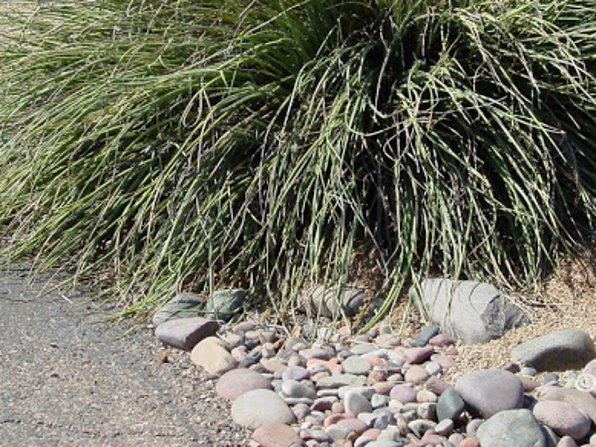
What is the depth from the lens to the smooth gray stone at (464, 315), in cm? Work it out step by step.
Edges: (418, 308), (529, 317)
True size across the view ~ 38.1 cm
Size in pixels = sqrt((529 - 418)**2 + (317 - 308)**2) = 111 px
Focal length ~ 1160 px
Depth = focal length * true size / size in pixels = 1160 * 38.1 / 111 = 398.2 cm
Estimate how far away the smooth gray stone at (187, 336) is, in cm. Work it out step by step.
Edges: (154, 333), (219, 329)
True size across the view ~ 22.1 cm
Size in pixels = sqrt((219 - 154)**2 + (333 - 329)**2) = 65 px
Depth = focal length * true size / size in pixels = 1160 * 22.1 / 65 = 394.4 cm
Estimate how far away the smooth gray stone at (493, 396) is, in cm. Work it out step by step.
Edges: (454, 388), (524, 389)
True size across the view ~ 20.7 cm
Size in pixels = sqrt((524 - 454)**2 + (389 - 388)**2) = 70 px
Depth = focal length * true size / size in pixels = 1160 * 20.7 / 70 = 343.0 cm
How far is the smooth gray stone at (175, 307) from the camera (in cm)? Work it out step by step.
Edges: (152, 316), (204, 302)
True size across the view ~ 19.4 cm
Size in pixels = sqrt((204 - 152)**2 + (316 - 302)**2) = 54 px
Depth = focal length * true size / size in pixels = 1160 * 19.4 / 54 = 416.7 cm
